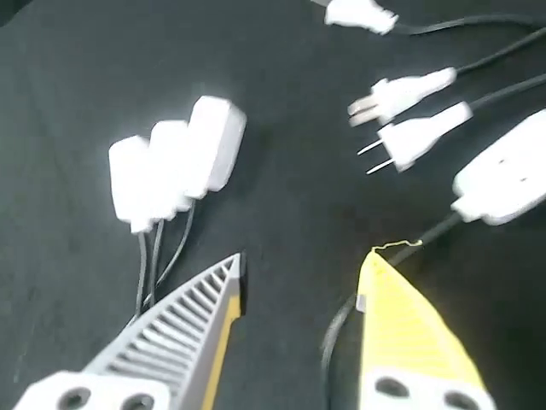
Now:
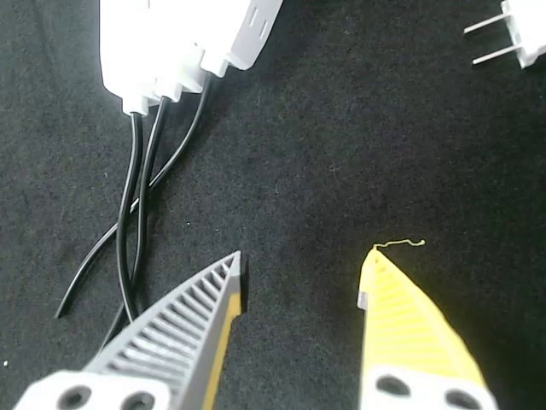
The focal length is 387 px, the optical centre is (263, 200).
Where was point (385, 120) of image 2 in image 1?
[317, 216]
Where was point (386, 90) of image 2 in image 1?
[315, 196]
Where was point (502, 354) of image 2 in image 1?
hidden
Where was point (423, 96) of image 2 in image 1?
[339, 197]
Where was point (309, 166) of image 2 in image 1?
[271, 254]
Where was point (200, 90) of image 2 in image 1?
[189, 209]
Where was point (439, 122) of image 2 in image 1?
[352, 214]
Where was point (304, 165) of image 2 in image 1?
[268, 253]
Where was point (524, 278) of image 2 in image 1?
hidden
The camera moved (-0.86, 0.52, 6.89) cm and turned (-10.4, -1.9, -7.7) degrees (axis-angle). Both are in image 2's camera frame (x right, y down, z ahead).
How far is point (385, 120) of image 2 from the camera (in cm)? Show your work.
Match in image 1: (317, 216)
Lens distortion: small
Corrected for the turn = (317, 216) rotated by (10.4, 1.9, 7.7) degrees = (333, 154)
Shift in x = 333 − 385 = -52 px
Pixels from centre = 333 − 263 = 70 px
Depth = (focal length × move right − pixels from centre × move ahead) ÷ shift = (387 × (-0.86) − 70 × 6.89) ÷ (-52) = (-332.82 − 482.3) ÷ (-52) = -815.12 ÷ (-52) = 15.7 cm
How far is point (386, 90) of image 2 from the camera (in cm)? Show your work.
Match in image 1: (315, 196)
Lens distortion: small
Corrected for the turn = (315, 196) rotated by (10.4, 1.9, 7.7) degrees = (334, 133)
Shift in x = 334 − 386 = -52 px
Pixels from centre = 334 − 263 = 71 px
Depth = (focal length × move right − pixels from centre × move ahead) ÷ shift = (387 × (-0.86) − 71 × 6.89) ÷ (-52) = (-332.82 − 489.19) ÷ (-52) = -822.01 ÷ (-52) = 15.8 cm
